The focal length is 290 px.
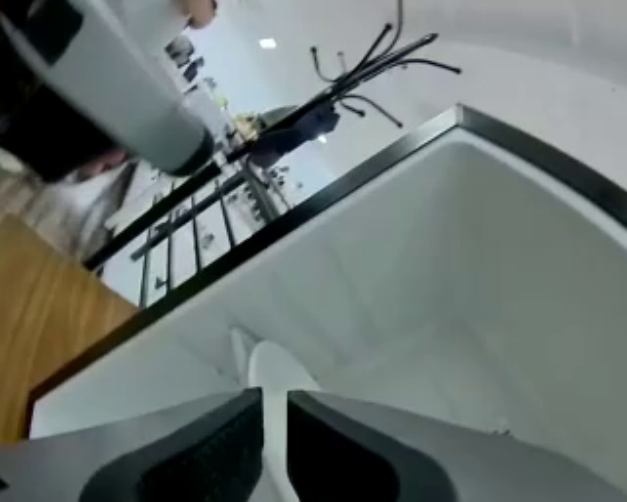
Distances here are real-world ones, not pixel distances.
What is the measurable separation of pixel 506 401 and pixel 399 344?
0.120 m

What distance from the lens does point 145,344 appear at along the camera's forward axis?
191 mm

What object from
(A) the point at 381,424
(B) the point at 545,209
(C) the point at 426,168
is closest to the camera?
(A) the point at 381,424

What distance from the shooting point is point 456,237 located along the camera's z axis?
0.722 ft

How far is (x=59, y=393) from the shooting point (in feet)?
0.635

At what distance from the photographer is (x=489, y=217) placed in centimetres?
18.9

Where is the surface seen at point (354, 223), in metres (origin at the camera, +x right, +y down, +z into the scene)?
(0.026, -0.017, 0.189)

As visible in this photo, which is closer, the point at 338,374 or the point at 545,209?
the point at 545,209

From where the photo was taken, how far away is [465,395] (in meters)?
0.268

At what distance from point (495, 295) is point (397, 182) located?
12.9 cm

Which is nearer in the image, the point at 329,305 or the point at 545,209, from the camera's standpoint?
the point at 545,209

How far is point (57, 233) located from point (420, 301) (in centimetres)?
193.6

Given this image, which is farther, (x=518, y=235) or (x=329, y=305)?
(x=329, y=305)

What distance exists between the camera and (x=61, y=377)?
0.201m

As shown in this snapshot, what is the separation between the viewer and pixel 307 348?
0.836 feet

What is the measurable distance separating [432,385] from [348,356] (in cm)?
9.3

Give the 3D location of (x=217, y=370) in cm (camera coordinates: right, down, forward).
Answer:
(-7.8, 10.1, 22.9)

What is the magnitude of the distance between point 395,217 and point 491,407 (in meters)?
0.217

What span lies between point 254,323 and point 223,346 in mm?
32

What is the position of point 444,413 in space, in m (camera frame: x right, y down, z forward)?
(0.132, 0.159, 0.267)

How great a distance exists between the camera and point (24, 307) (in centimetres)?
27.7

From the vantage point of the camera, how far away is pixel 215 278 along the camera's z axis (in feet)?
0.623

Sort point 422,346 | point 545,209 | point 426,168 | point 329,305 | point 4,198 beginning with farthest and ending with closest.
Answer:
point 4,198, point 422,346, point 329,305, point 426,168, point 545,209
